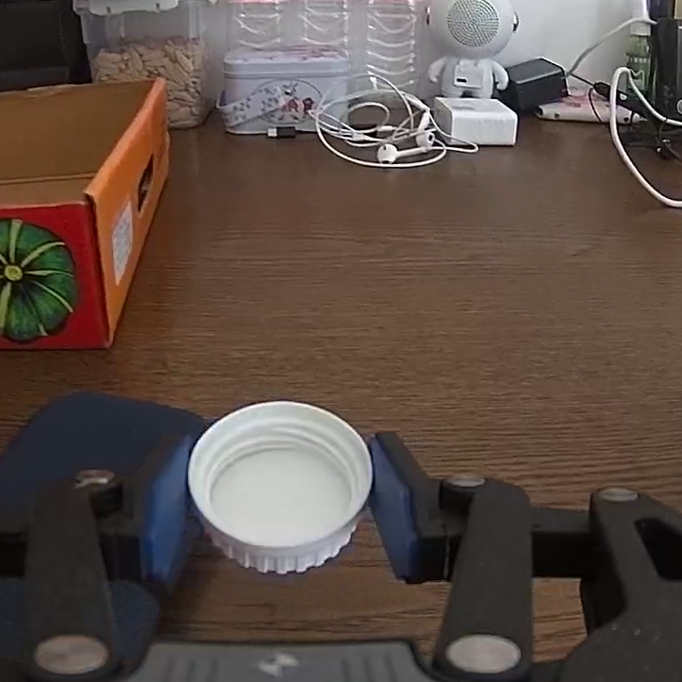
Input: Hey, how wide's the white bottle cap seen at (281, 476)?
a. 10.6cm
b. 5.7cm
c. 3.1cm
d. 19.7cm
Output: c
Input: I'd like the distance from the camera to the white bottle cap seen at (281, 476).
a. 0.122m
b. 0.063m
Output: a
